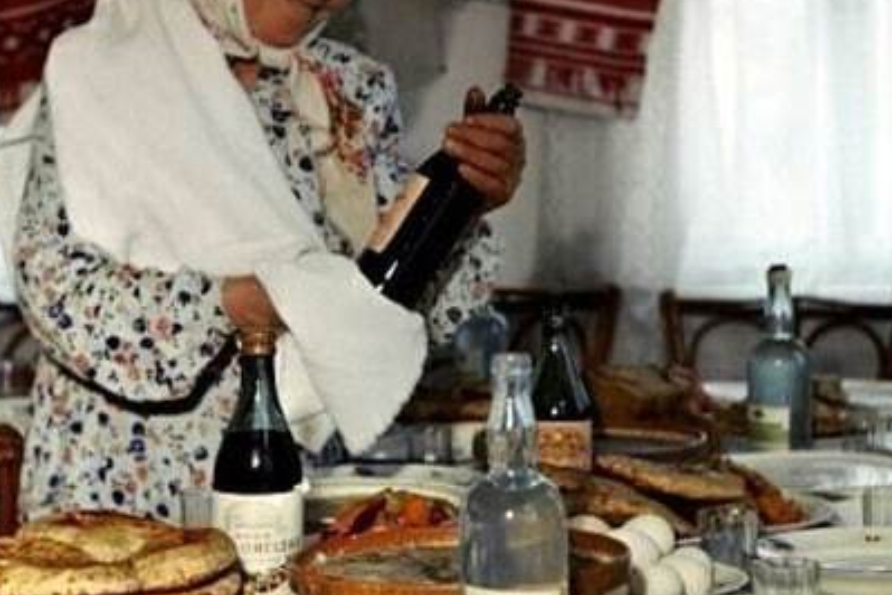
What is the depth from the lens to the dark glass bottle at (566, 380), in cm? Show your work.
Edge pixels: (562, 309), (560, 470)
Actual size across the line of sight: about 16.6 cm
Size in pixels = sqrt((562 - 560)^2 + (470 - 309)^2) = 161 px
Focal length: about 2200 px
Distance = focal length * actual size / size in pixels = 2200 * 16.6 / 161 = 226.8 cm
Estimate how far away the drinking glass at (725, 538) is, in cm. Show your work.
Edge pixels: (741, 503), (741, 571)
Actual size across the line of sight: about 6.1 cm
Size in pixels = 571 - 503 = 68 px
Distance = focal length * actual size / size in pixels = 2200 * 6.1 / 68 = 197.4 cm
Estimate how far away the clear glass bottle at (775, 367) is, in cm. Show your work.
Edge pixels: (779, 263), (779, 448)
Actual size across the line of sight: about 24.6 cm
Size in pixels = 448 - 263 = 185 px
Distance = focal length * actual size / size in pixels = 2200 * 24.6 / 185 = 292.5 cm
